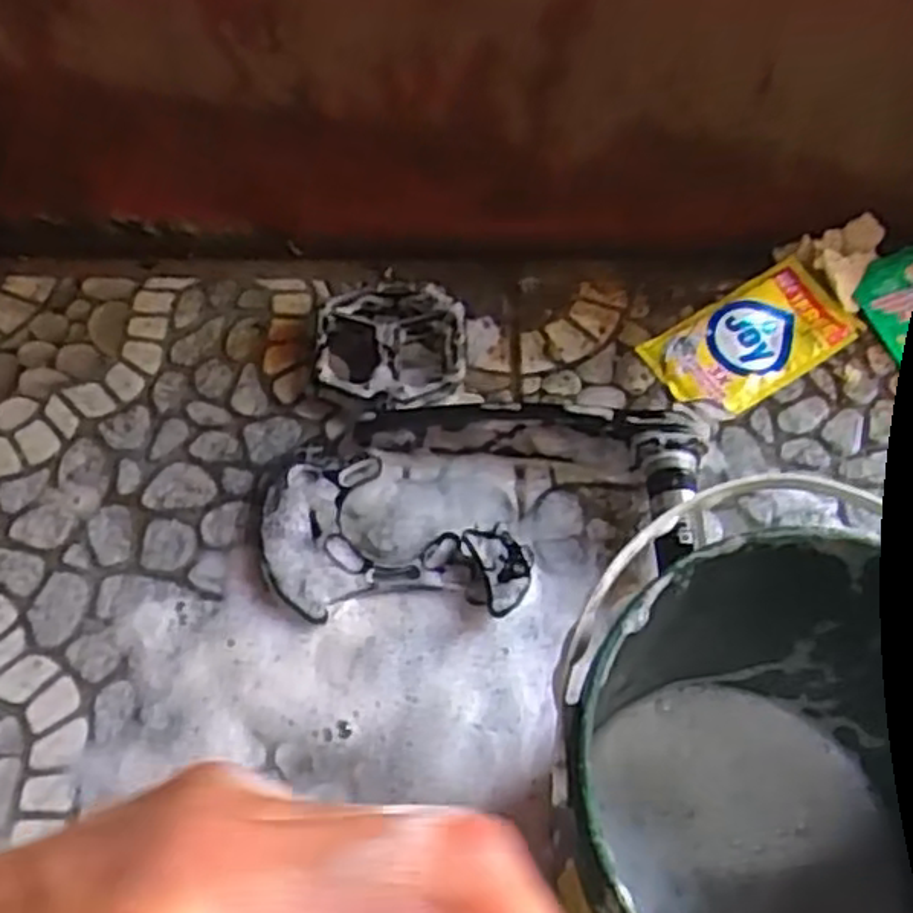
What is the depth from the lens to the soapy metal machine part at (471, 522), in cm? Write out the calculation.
Edge pixels: (261, 505), (697, 491)
Physical size parallel to the image plane ≈ 25.6 cm
Size in the image = sqrt((697 - 261)^2 + (505 - 491)^2) = 436 px
Focal length ≈ 950 px
Distance from the camera = focal length * physical size / size in the image = 950 * 25.6 / 436 = 55.8 cm
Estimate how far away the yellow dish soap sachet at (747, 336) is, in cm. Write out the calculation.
Edge pixels: (669, 393), (831, 296)
Physical size parallel to the image plane ≈ 12.7 cm
Size in the image = sqrt((831 - 669)^2 + (393 - 296)^2) = 189 px
Distance from the camera = focal length * physical size / size in the image = 950 * 12.7 / 189 = 63.8 cm
